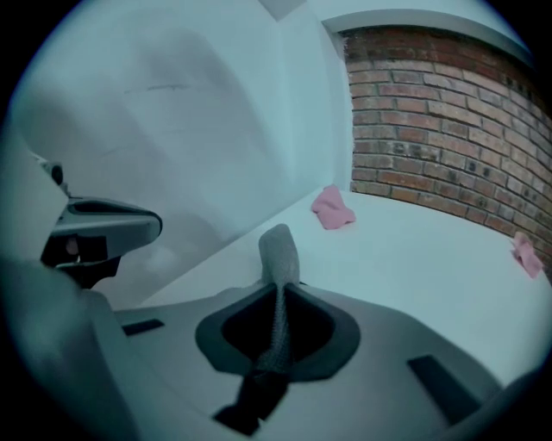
I need to know which of the grey cloth @ (278, 259) and the point at (240, 272) is farther from the camera.

The point at (240, 272) is farther.

Tell me how far into the scene the point at (398, 163) sits, measured from the camera.

I'd say 15 inches.

Can you tell how far the point at (166, 212) is from the camera?

Around 8 inches.

Let me know whether the point at (197, 277) is farther from the camera than 3 inches.

yes

What's the distance to the point at (392, 295) from the camera position?

Looks like 4 inches.

Tell me how far into the scene the point at (184, 134) sits, measured from the camera.

The camera is 7 inches from the point at (184, 134).

